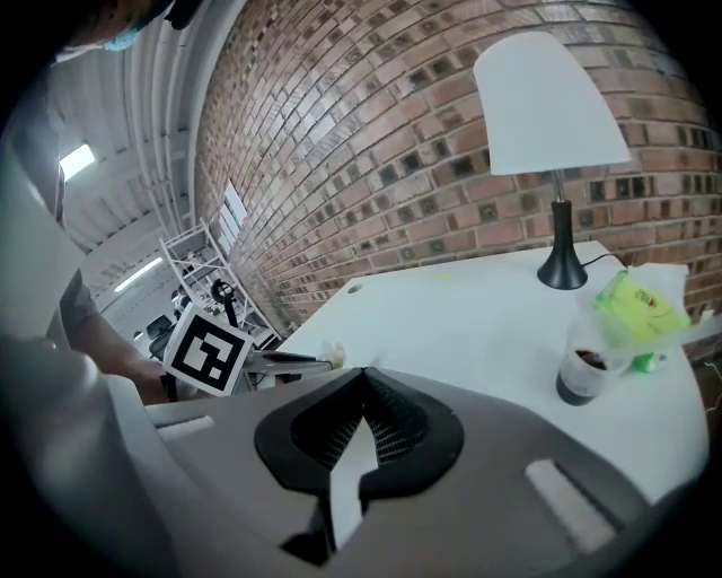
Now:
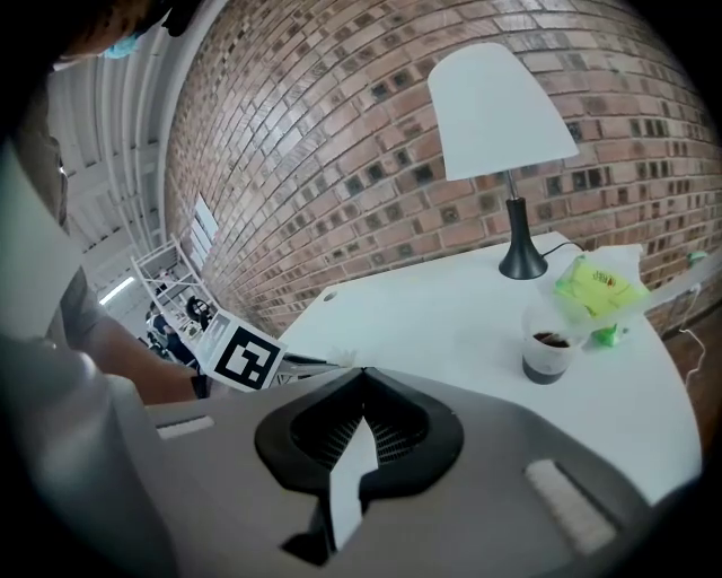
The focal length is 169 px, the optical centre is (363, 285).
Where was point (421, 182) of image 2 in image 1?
[460, 175]
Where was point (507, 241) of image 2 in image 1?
[545, 245]
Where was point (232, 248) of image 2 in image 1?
[260, 235]
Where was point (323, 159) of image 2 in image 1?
[356, 147]
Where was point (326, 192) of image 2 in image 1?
[358, 181]
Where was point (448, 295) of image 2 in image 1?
[482, 298]
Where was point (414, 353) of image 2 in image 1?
[442, 358]
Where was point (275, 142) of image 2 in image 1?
[307, 129]
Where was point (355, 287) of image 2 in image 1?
[382, 281]
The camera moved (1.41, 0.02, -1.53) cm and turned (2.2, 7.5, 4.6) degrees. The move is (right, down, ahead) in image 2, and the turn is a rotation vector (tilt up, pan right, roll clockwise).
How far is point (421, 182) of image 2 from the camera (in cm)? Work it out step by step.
In image 1: (460, 175)
Lens distortion: too large to triangulate
Estimated depth ≈ 38.2 cm
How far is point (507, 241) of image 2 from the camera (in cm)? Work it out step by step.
In image 1: (545, 245)
Lens distortion: too large to triangulate
Estimated depth ≈ 36.4 cm
